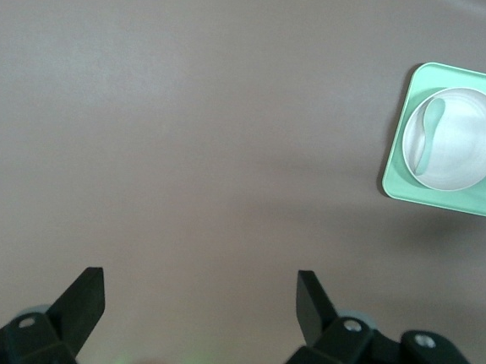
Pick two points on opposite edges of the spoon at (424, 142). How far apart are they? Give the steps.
True size ≈ 15.1 cm
Edge pixels: (415, 174), (438, 98)
Size in the image = sqrt((438 - 415)^2 + (174 - 98)^2) = 79 px
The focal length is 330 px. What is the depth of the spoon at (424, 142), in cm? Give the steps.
Depth = focal length * true size / size in the image = 330 * 15.1 / 79 = 63.1 cm
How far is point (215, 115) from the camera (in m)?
0.618
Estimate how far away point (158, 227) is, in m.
0.646
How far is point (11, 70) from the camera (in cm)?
59.4
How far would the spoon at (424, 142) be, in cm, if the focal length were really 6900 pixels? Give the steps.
Depth = focal length * true size / size in the image = 6900 * 15.1 / 79 = 1318.9 cm
